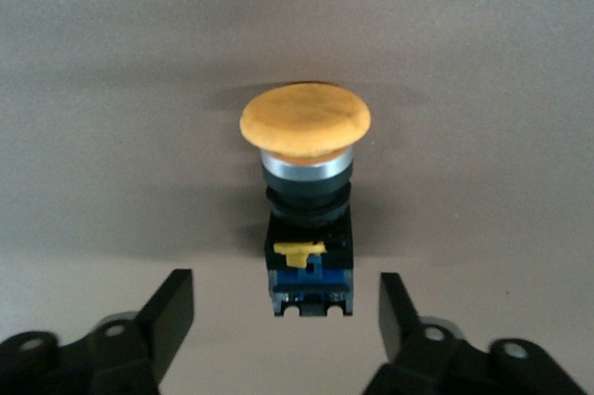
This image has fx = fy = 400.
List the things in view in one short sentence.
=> A push button with a yellow-orange mushroom-shaped cap lies on a plain grey surface, with two black gripper fingers at the bottom.
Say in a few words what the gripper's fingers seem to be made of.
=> Black plastic or coated metal
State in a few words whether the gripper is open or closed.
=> Open
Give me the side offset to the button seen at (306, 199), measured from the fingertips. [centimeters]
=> Maybe 0.9cm to the right.
